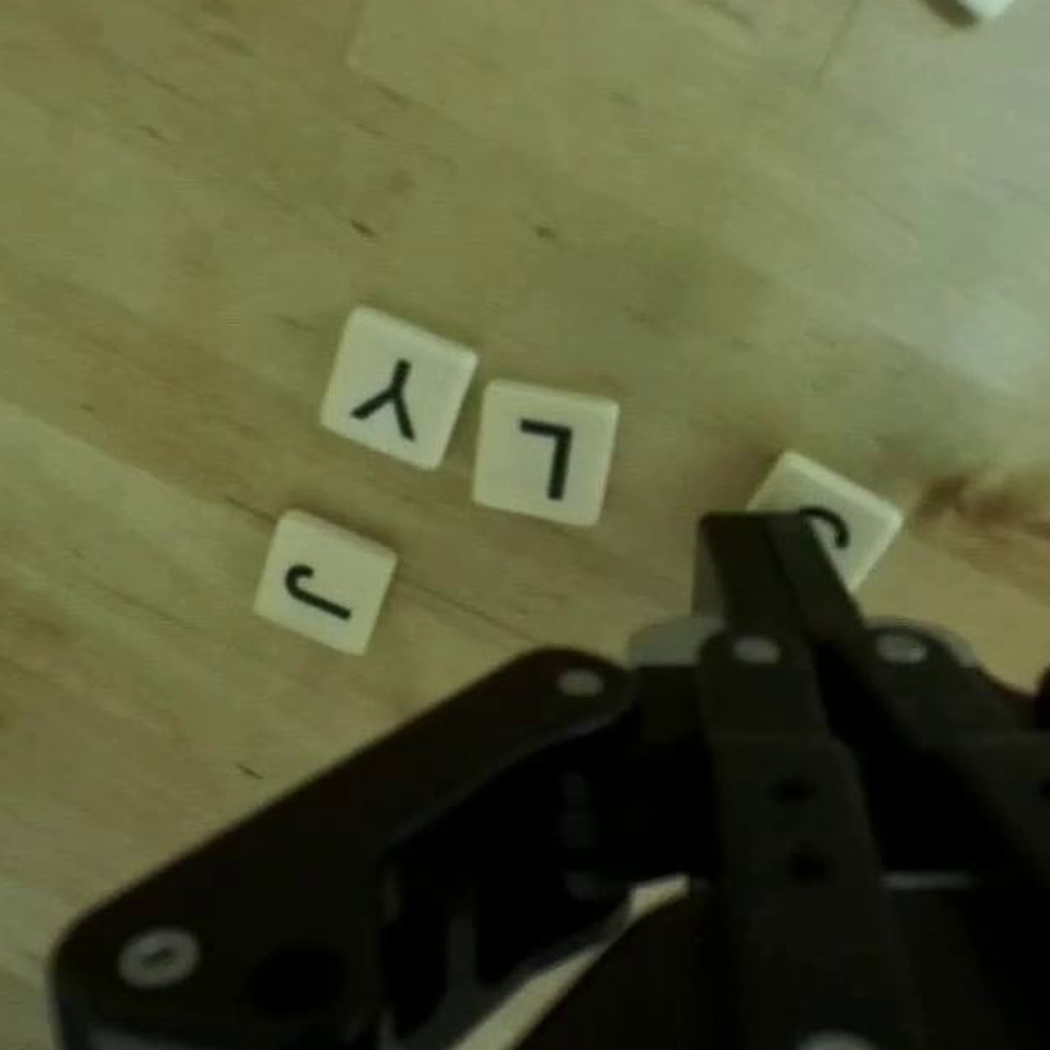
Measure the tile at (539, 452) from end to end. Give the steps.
Actual size ≈ 1.9 cm
Opposite edges: (478, 441), (609, 465)
Size in the image = √((609 − 478)² + (465 − 441)²) = 133 px
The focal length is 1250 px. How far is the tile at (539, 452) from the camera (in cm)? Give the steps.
Distance = focal length × actual size / size in the image = 1250 × 1.9 / 133 = 17.9 cm
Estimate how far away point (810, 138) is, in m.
0.16
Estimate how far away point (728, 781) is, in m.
0.10
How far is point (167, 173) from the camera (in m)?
0.17
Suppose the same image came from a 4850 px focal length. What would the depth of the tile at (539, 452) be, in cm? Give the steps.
Distance = focal length × actual size / size in the image = 4850 × 1.9 / 133 = 69.3 cm
